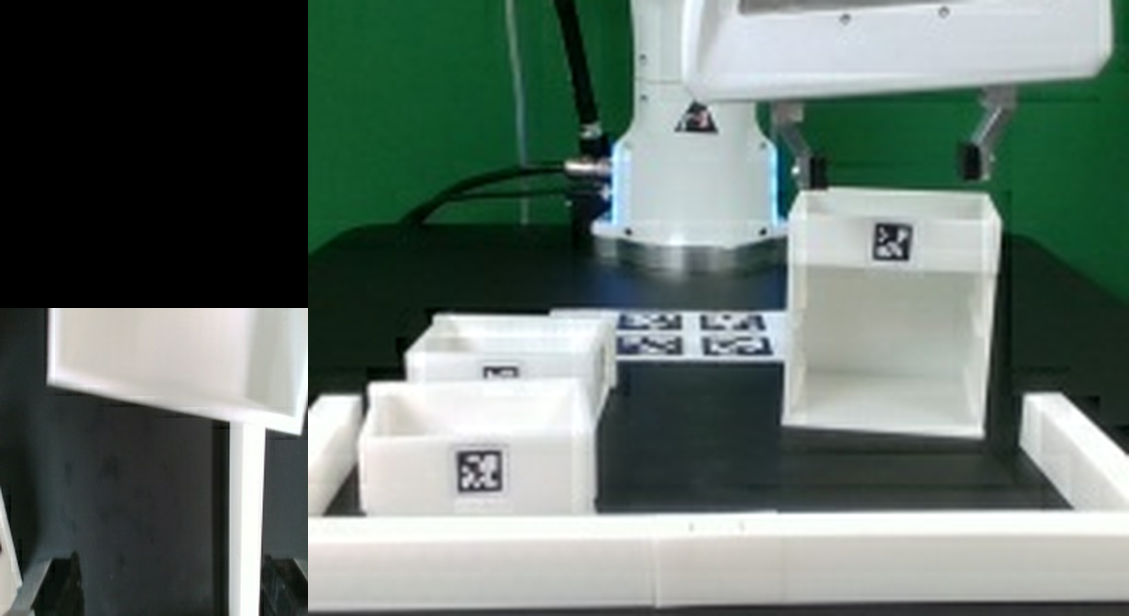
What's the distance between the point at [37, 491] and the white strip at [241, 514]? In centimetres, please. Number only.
20.4

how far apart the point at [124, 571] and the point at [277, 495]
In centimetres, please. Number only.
17.6

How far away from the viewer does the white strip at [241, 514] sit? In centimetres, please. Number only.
21.5

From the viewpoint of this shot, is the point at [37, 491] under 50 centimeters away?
yes

